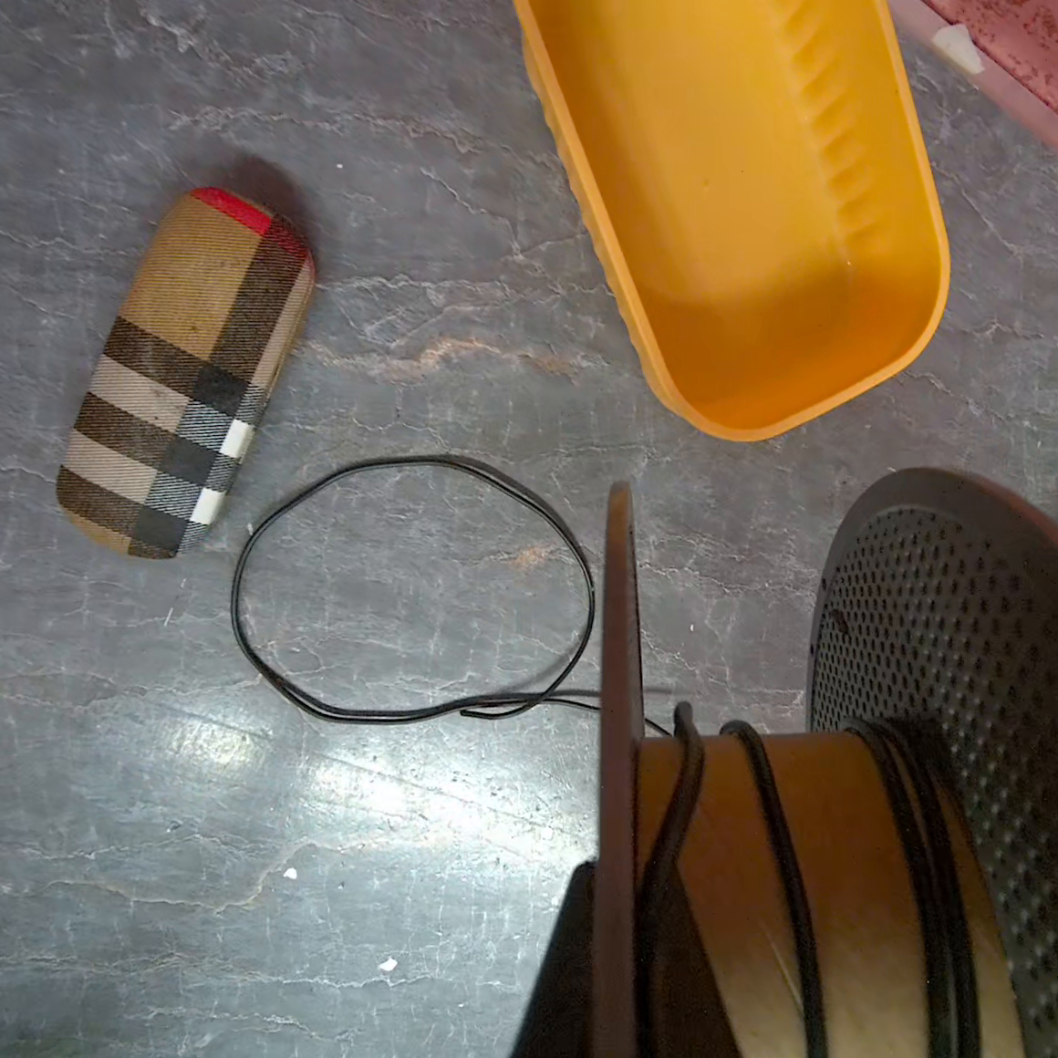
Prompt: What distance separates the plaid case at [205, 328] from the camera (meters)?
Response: 0.269 meters

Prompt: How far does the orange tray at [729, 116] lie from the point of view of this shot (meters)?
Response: 0.336 meters

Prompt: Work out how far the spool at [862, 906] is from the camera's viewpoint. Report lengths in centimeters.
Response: 10.4 centimeters

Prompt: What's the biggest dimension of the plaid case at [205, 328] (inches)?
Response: 6.1 inches

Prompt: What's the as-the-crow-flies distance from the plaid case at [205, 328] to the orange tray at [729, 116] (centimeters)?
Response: 28.1 centimeters

